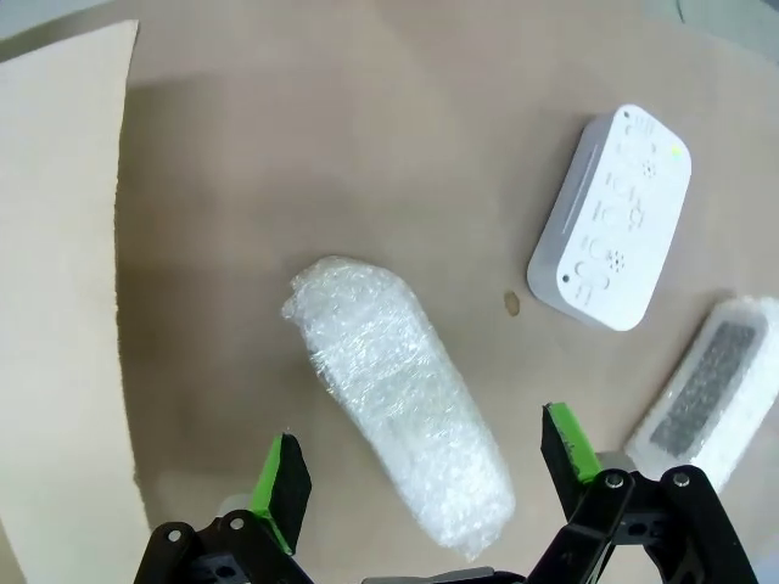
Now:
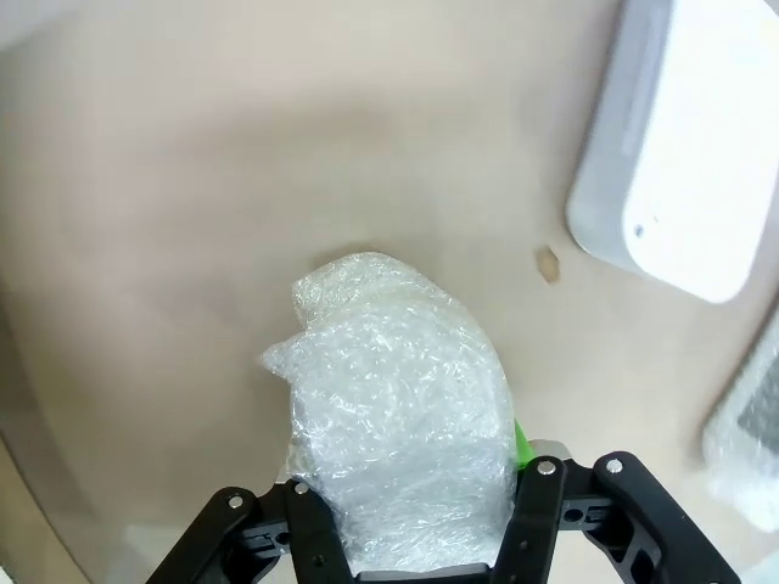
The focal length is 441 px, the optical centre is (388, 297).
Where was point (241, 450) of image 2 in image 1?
[279, 410]
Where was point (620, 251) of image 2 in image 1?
[556, 294]
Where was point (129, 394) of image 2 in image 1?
[200, 356]
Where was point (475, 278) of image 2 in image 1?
[463, 305]
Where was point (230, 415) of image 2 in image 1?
[278, 381]
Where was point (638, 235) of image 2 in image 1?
[565, 281]
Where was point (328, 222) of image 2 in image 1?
[375, 255]
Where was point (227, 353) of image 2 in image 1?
[287, 333]
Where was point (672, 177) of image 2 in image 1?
[592, 249]
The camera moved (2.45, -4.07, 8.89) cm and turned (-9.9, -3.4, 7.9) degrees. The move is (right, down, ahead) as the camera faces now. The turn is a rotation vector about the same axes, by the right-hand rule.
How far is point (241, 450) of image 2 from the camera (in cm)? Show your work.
In image 1: (279, 410)
Lens distortion: too large to triangulate
Depth by eye ≈ 19.6 cm
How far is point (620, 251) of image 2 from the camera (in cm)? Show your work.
In image 1: (556, 294)
Lens distortion: too large to triangulate
Depth by eye ≈ 13.6 cm
